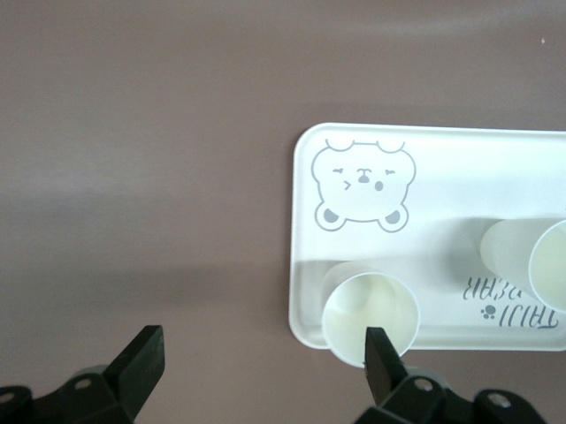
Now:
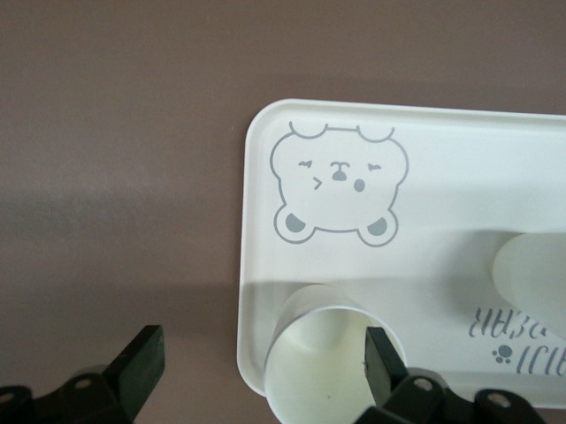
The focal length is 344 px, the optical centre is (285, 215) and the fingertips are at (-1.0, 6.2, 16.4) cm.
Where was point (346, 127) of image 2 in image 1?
[368, 142]
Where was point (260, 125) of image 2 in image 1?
[304, 142]
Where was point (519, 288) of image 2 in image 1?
[501, 261]
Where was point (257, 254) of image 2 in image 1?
[303, 240]
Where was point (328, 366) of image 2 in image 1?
[358, 322]
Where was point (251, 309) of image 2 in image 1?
[299, 282]
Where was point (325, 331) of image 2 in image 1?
[354, 296]
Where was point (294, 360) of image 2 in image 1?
[333, 318]
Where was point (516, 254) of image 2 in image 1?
[499, 236]
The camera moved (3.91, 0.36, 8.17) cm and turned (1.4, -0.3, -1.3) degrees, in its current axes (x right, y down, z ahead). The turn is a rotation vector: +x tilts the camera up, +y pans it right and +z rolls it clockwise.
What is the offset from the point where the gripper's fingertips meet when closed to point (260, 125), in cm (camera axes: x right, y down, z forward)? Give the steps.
Match in image 1: (304, 142)
Lens distortion: small
With the camera's turn undone = (304, 142) rotated by (-1.4, 0.3, 1.3) degrees = (307, 151)
Shift in x = 307 - 260 = 47 px
Pixels from centre = 307 - 285 = 22 px
Depth = (focal length * move right - pixels from centre * move ahead) / shift = (344 * 3.91 - 22 * 8.17) / 47 = (1345.04 - 179.74) / 47 = 1165.3 / 47 = 24.8 cm
Right of the camera = (x - centre x) * depth / focal length = (260 - 285) * 24.8 / 344 = -1.8 cm
Down from the camera = (y - centre y) * depth / focal length = (125 - 215) * 24.8 / 344 = -6.5 cm
Offset = (right, down, depth) - fingertips = (-1.8, -6.5, 24.8) - (-1.0, 6.2, 16.4) = (-0.8, -12.7, 8.4) cm
Between the fingers? no
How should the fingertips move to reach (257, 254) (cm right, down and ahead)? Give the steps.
Match in image 1: (303, 240)
Lens distortion: small
With the camera's turn undone = (303, 240) rotated by (-1.4, 0.3, 1.3) degrees = (304, 249)
Shift in x = 304 - 257 = 47 px
Pixels from centre = 304 - 285 = 19 px
Depth = (focal length * move right - pixels from centre * move ahead) / shift = (344 * 3.91 - 19 * 8.17) / 47 = (1345.04 - 155.23) / 47 = 1189.81 / 47 = 25.3 cm
Right of the camera = (x - centre x) * depth / focal length = (257 - 285) * 25.3 / 344 = -2.1 cm
Down from the camera = (y - centre y) * depth / focal length = (254 - 215) * 25.3 / 344 = 2.9 cm
Offset = (right, down, depth) - fingertips = (-2.1, 2.9, 25.3) - (-1.0, 6.2, 16.4) = (-1.1, -3.3, 8.9) cm
Between the fingers? no
